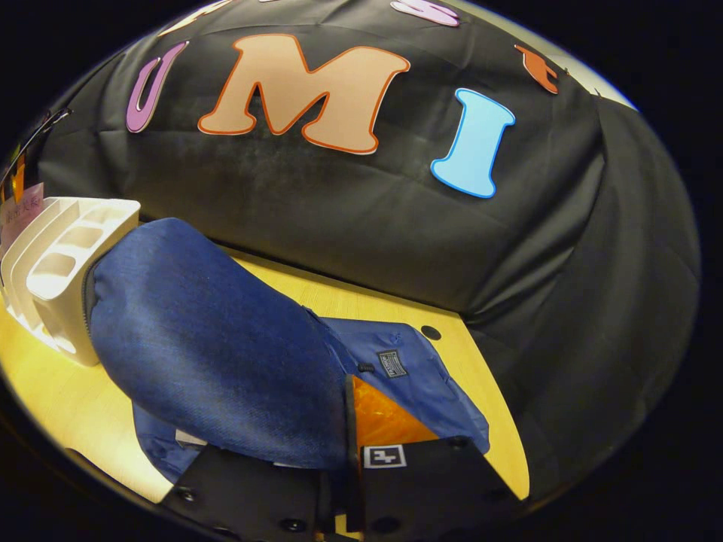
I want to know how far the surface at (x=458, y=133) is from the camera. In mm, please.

392 mm.

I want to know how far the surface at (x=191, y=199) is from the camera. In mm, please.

428 mm.

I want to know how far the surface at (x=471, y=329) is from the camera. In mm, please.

694 mm.

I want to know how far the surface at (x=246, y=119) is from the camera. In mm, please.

332 mm.

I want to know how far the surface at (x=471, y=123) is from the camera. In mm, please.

377 mm.

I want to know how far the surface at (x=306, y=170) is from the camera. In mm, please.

423 mm.

